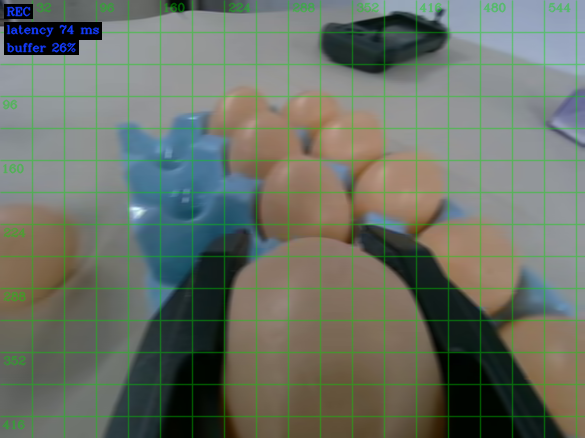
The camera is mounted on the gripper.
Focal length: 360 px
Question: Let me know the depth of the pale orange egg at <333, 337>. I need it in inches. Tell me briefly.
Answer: Roughly 2.2 inches.

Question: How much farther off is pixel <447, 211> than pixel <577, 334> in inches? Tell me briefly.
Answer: Approximately 1.9 inches.

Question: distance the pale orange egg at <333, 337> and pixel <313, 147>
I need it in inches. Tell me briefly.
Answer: Just about 6.1 inches.

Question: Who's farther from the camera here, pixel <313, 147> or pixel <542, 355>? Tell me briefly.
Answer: That would be pixel <313, 147>.

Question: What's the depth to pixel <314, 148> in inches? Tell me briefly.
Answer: 7.7 inches, roughly.

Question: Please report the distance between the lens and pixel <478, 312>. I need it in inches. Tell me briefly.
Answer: Roughly 2.6 inches from the viewpoint.

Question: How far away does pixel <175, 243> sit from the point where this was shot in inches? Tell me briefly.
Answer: I'd estimate 5.9 inches.

